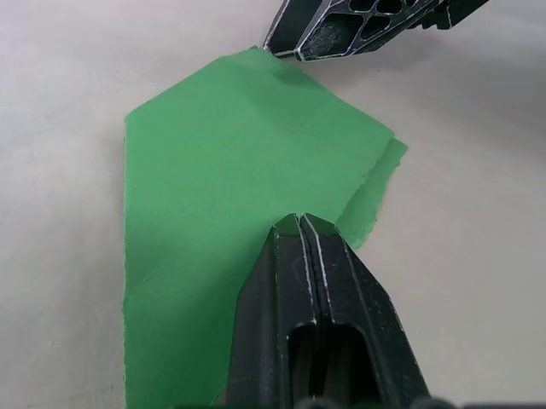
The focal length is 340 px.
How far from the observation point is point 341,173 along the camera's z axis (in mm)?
117

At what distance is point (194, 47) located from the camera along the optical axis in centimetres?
17.0

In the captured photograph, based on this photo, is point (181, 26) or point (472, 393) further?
point (181, 26)

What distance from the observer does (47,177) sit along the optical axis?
11.9cm

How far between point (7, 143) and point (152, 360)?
0.105 metres

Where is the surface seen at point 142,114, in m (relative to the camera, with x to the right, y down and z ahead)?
(-0.050, -0.034, 0.128)

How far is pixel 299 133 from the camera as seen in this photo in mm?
123

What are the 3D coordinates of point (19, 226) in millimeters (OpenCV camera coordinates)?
(-83, 7, 108)

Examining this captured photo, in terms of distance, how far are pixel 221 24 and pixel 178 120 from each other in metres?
0.098

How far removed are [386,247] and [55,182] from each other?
11.8cm

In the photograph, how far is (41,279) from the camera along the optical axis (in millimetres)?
99

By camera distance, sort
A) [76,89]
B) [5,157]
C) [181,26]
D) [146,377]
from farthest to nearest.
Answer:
[181,26], [76,89], [5,157], [146,377]

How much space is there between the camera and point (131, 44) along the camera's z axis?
169 millimetres

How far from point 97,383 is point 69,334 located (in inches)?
0.64

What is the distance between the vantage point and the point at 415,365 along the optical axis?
55 mm

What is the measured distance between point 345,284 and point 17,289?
0.095 m

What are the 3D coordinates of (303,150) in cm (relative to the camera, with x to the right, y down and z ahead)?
(1.1, -1.9, 11.9)

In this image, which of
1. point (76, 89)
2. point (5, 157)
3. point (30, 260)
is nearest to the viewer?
point (30, 260)

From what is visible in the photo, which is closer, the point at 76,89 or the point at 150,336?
the point at 150,336

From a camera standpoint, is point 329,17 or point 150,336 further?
point 329,17

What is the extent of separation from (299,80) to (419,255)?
0.086m

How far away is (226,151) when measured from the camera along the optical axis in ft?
0.370

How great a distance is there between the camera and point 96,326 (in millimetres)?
90
